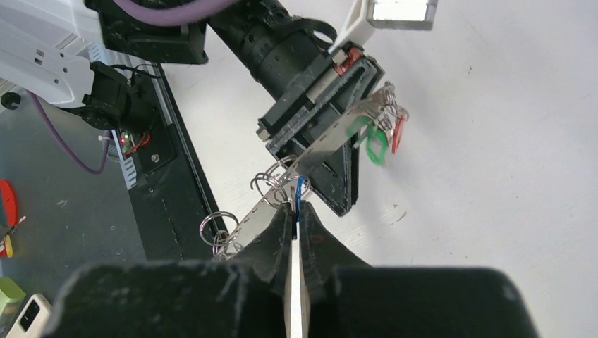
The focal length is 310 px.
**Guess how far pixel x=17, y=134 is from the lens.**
66.3 centimetres

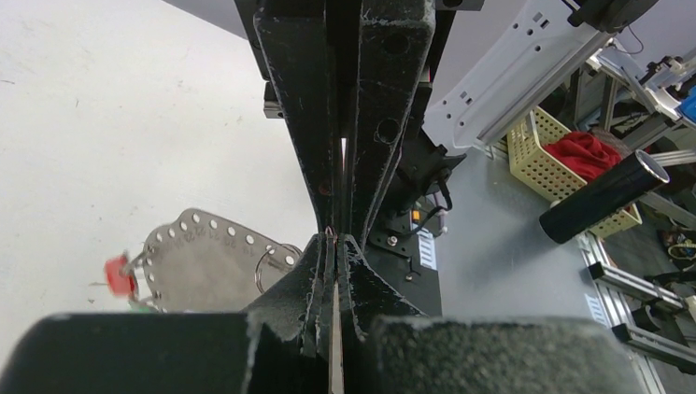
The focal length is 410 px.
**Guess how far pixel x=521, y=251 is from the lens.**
71.2 centimetres

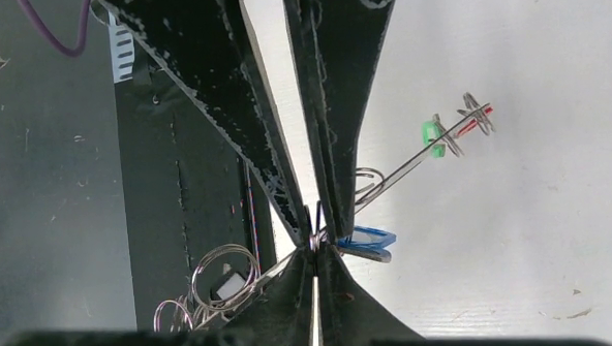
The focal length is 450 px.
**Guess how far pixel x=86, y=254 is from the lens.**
45.8 centimetres

